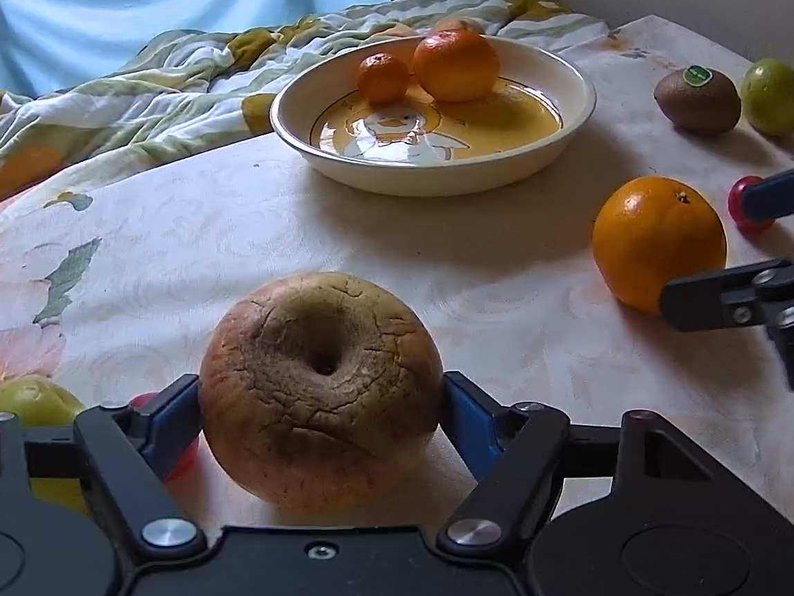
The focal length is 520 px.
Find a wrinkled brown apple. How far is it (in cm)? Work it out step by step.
Position in the image: (322, 384)
Opposite edges: (200, 390), (442, 390)
Size in the image = 442 - 200 = 242 px
Actual size ~ 6.2 cm
Depth = focal length * actual size / size in the image = 520 * 6.2 / 242 = 13.3 cm
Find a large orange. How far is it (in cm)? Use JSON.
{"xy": [658, 230], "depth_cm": 15.6}
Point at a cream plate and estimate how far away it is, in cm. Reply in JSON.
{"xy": [557, 83], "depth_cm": 29.3}
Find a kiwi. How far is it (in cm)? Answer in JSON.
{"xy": [700, 99], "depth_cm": 24.1}
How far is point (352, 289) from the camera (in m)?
0.139
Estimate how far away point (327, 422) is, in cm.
11.5
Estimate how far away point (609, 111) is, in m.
0.297
